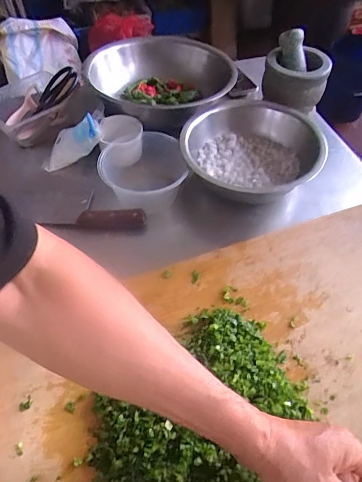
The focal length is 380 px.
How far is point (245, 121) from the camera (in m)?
0.701
